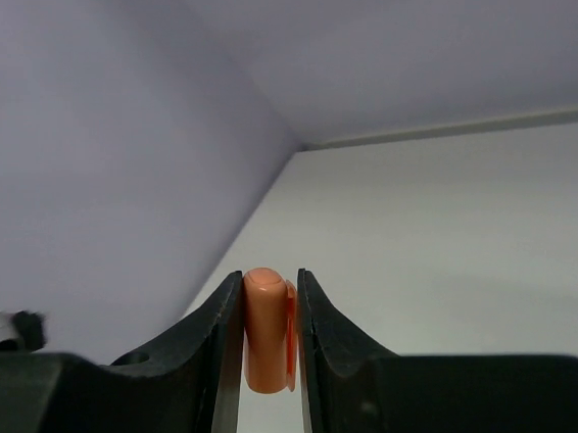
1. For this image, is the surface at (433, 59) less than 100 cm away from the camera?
Yes.
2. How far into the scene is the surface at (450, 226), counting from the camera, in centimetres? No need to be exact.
It's about 51 cm away.
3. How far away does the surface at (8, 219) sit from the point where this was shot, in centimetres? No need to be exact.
About 64 cm.
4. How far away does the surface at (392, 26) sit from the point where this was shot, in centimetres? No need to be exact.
Depth: 58 cm.
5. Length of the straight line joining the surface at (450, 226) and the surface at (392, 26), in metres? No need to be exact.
Somewhere around 0.30 m.
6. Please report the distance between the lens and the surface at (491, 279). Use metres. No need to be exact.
Depth: 0.43 m.
